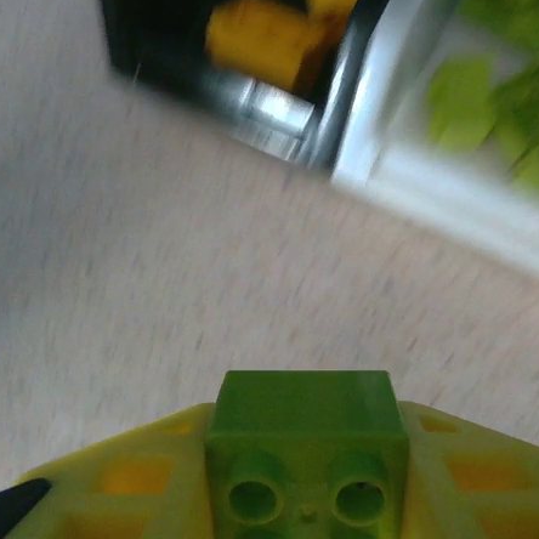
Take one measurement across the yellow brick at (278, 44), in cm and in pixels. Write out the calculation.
Actual span ≈ 5.4 cm
Opposite edges: (210, 19), (322, 60)
Span in the image = √((322 − 210)² + (60 − 19)²) = 119 px
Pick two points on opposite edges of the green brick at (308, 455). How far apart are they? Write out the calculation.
Actual span ≈ 3.0 cm
Opposite edges: (206, 455), (407, 455)
Span in the image = 407 − 206 = 201 px
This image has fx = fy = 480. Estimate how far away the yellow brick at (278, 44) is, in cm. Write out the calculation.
Depth = focal length × actual span / span in the image = 480 × 5.4 / 119 = 21.8 cm
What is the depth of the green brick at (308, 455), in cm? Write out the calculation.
Depth = focal length × actual span / span in the image = 480 × 3.0 / 201 = 7.2 cm
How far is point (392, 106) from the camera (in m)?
0.19
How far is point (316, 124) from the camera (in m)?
0.19
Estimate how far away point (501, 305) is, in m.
0.22
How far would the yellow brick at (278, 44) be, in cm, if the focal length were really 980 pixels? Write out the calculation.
Depth = focal length × actual span / span in the image = 980 × 5.4 / 119 = 44.5 cm
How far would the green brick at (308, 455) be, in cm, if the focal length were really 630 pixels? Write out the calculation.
Depth = focal length × actual span / span in the image = 630 × 3.0 / 201 = 9.4 cm
